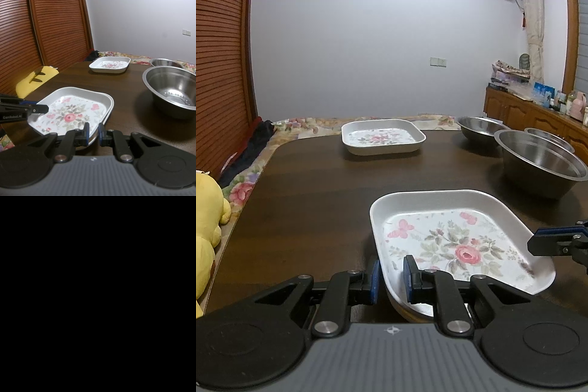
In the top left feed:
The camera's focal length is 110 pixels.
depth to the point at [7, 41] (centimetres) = 49.7
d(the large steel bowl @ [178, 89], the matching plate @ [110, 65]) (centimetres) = 27.4
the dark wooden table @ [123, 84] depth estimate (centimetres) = 30.9
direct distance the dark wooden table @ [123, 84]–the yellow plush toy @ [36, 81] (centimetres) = 61.6
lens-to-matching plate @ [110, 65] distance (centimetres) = 43.0
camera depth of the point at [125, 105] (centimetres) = 23.6
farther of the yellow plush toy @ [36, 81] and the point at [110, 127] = yellow plush toy @ [36, 81]
